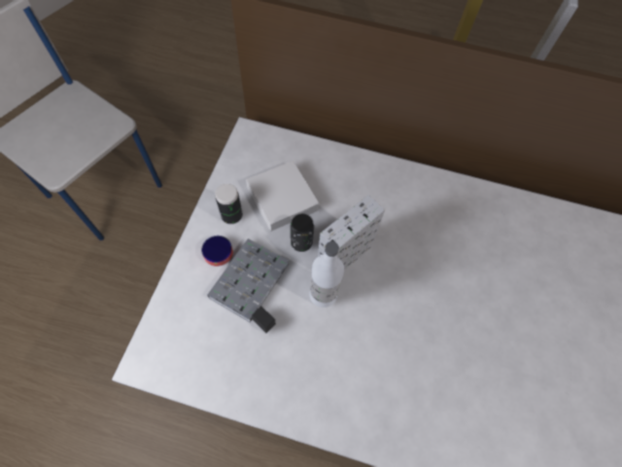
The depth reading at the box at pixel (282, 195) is 1.30 metres.
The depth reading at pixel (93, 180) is 2.25 metres.
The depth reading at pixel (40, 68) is 1.79 metres.
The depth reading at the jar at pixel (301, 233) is 1.16 metres.
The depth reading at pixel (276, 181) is 1.32 metres.
